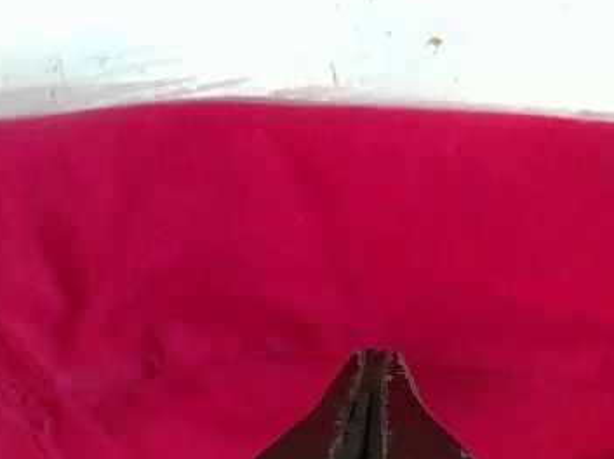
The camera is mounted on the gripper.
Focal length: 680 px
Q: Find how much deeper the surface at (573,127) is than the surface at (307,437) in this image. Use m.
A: around 0.054m
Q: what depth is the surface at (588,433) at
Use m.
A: around 0.157m
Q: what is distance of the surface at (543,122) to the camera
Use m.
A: around 0.151m
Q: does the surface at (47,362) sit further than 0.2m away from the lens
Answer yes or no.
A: no
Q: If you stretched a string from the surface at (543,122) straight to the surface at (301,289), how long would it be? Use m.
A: around 0.068m
